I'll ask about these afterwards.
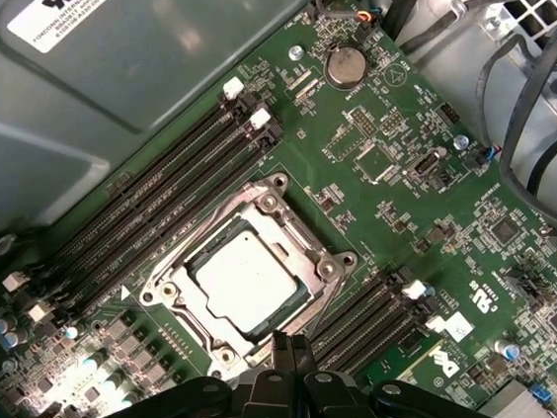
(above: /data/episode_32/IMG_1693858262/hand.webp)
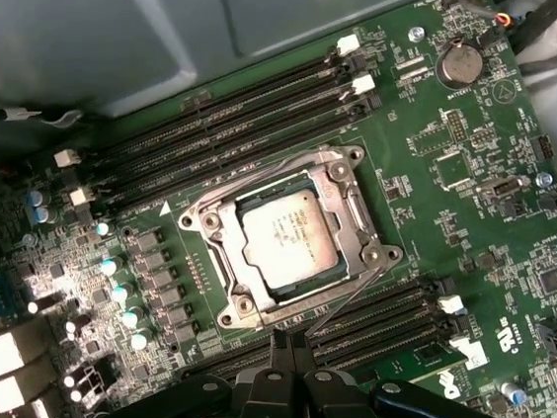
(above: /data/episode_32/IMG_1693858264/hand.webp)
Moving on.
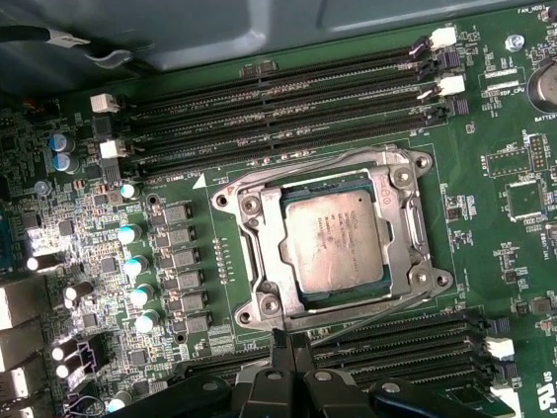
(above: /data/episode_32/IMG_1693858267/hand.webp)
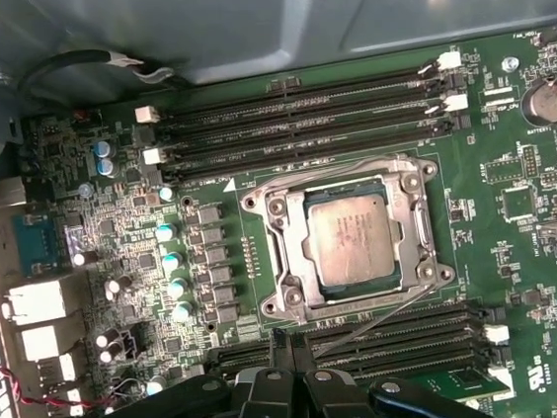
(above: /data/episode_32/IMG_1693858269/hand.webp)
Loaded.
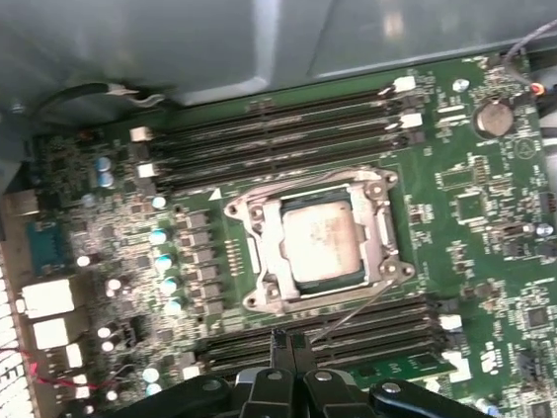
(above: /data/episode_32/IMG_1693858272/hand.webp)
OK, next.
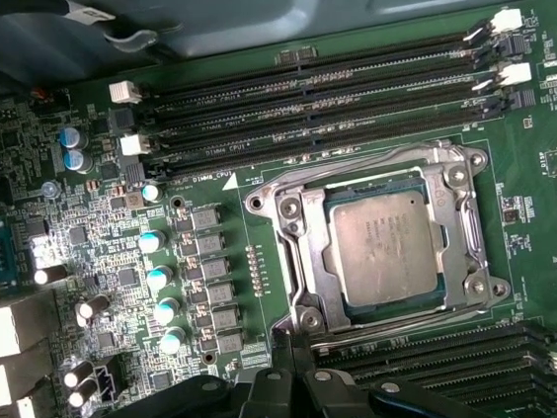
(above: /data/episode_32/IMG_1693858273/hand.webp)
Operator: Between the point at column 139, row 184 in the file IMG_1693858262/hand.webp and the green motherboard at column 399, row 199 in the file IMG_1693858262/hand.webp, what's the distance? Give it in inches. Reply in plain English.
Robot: Around 5.5 in.
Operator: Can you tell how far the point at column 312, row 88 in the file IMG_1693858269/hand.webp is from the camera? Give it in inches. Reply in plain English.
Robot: It's about 8.0 in away.
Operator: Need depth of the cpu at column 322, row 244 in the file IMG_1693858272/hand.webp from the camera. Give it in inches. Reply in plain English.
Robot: Somewhere near 9.0 in.
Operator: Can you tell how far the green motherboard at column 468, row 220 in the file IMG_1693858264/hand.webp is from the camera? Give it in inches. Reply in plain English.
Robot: 8.2 in from the camera.
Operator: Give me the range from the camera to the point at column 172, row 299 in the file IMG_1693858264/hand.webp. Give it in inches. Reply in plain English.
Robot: It's roughly 7.9 in from the lens.
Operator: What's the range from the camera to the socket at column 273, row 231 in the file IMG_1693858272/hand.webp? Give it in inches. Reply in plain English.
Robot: The depth is 9.0 in.
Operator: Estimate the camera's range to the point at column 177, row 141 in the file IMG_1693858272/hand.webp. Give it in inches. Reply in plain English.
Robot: Looks like 9.1 in.
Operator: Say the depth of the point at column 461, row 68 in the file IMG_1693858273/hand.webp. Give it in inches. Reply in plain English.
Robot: It's about 6.5 in away.
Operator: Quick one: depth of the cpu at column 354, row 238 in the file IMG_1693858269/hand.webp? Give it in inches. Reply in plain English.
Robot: About 7.9 in.
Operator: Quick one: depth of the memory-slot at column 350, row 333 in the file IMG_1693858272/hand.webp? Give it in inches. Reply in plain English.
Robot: Approximately 9.2 in.
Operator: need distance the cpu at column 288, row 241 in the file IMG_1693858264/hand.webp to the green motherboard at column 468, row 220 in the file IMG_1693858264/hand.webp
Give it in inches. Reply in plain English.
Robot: That's roughly 3.8 in.
